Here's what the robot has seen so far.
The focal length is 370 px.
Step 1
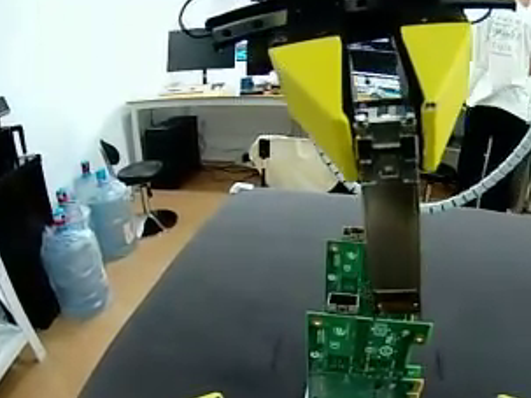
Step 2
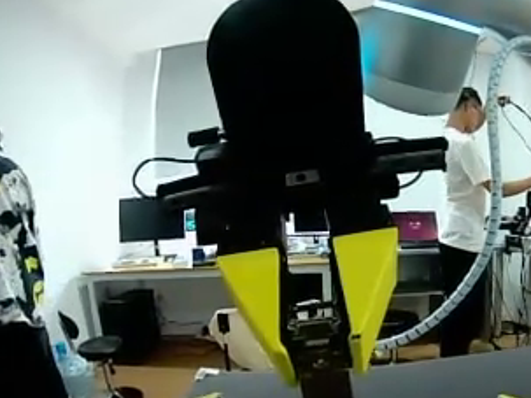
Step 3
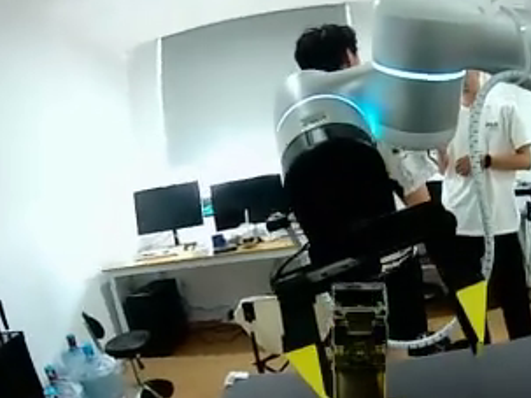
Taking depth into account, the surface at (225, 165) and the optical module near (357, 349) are 302 centimeters apart.
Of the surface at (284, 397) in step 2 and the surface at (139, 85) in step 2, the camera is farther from the surface at (139, 85) in step 2.
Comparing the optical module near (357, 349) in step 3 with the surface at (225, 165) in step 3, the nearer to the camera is the optical module near (357, 349) in step 3.
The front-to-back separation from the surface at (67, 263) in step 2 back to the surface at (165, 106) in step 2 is 90 centimeters.
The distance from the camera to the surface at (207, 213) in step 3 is 306 centimeters.
